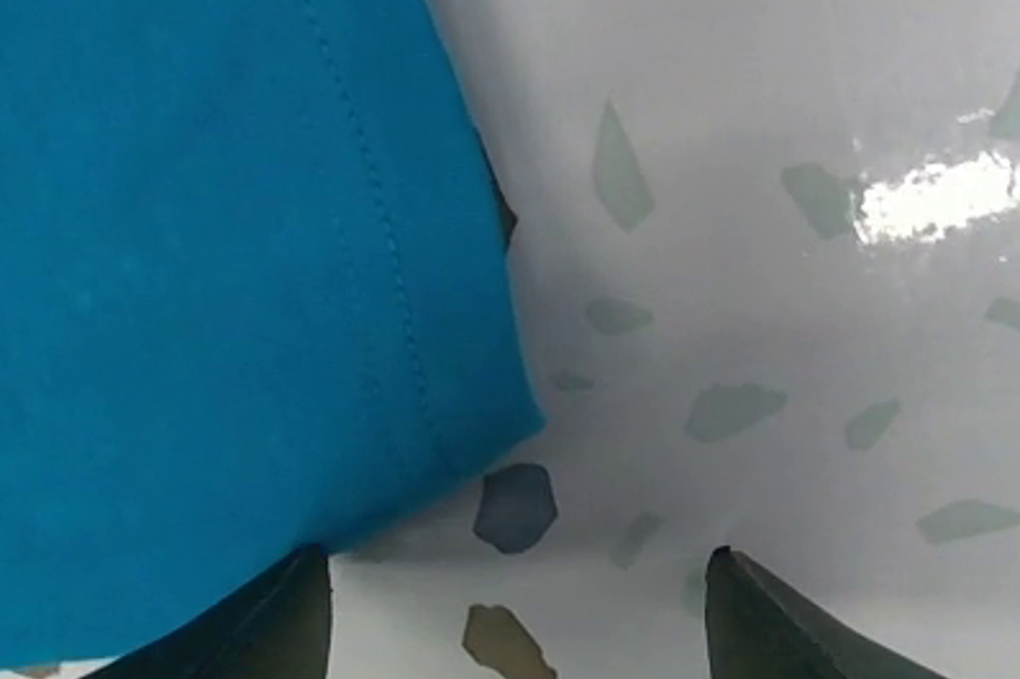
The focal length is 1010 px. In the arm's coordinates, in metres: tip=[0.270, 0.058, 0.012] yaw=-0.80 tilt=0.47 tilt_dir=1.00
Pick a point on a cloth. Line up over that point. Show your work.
Cloth: at (98, 288)
Where the gripper would land: (520, 559)
Offset right in the image ≈ -0.058 m
Offset up in the image ≈ 0.042 m
Image right, in the arm's axes = (cos(yaw), sin(yaw)) = (cos(-0.80), sin(-0.80)) = (0.697, -0.717)
Image up, in the arm's axes = (-sin(yaw), cos(yaw)) = (0.717, 0.697)
Move = offset right × image right + offset up × image up = -0.058 × (0.697, -0.717) + 0.042 × (0.717, 0.697) = (-0.010, 0.071) m
Goal = tip + move = (0.270, 0.058) + (-0.010, 0.071) = (0.260, 0.129) m
Length of the move = √((-0.010)² + 0.071²) = 0.072 m
Lined up before the move (within 0.02 m)? 0.072 ≥ 0.02, so no
